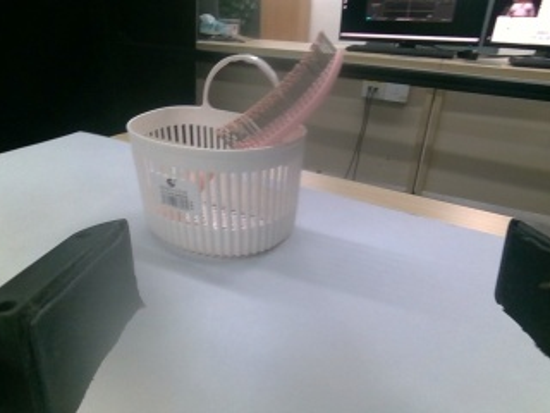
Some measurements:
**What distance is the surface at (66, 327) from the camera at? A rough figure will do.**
The camera is 6 centimetres from the surface at (66, 327).

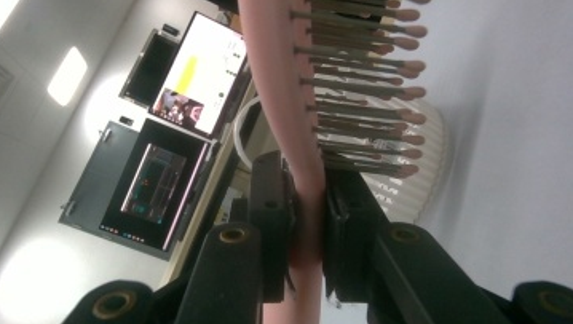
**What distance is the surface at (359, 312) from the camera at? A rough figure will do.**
The camera is 30 centimetres from the surface at (359, 312).

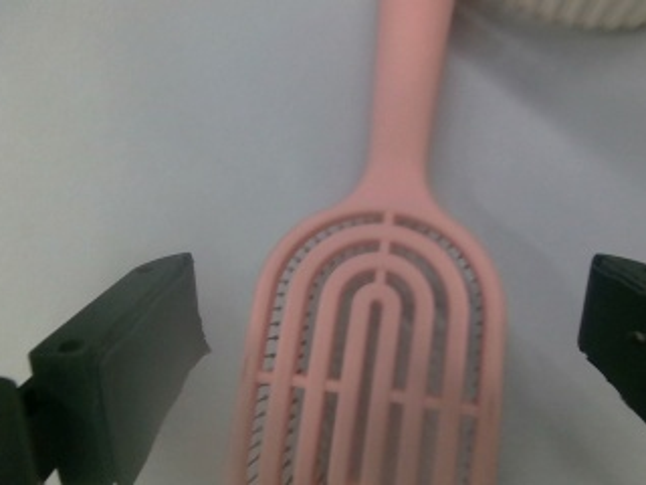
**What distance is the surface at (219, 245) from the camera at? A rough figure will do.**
The camera is 18 centimetres from the surface at (219, 245).

